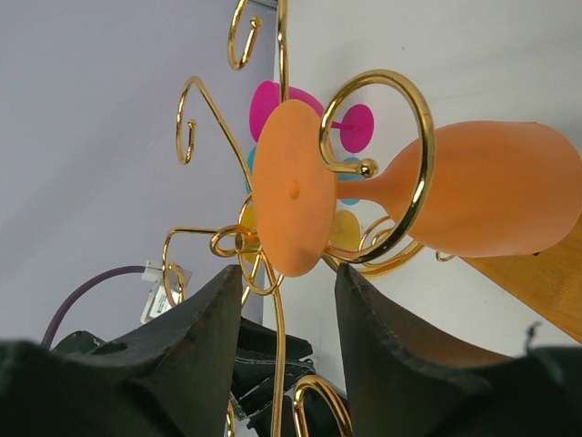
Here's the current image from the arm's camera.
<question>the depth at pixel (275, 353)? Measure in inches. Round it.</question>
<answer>16in</answer>
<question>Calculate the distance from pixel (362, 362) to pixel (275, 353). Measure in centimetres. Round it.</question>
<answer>35cm</answer>
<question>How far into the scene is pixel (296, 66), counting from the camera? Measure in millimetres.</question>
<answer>760mm</answer>
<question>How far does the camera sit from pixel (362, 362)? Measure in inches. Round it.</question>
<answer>4in</answer>
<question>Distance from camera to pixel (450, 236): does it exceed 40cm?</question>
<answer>no</answer>
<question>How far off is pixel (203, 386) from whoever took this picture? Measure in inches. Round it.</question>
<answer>3in</answer>
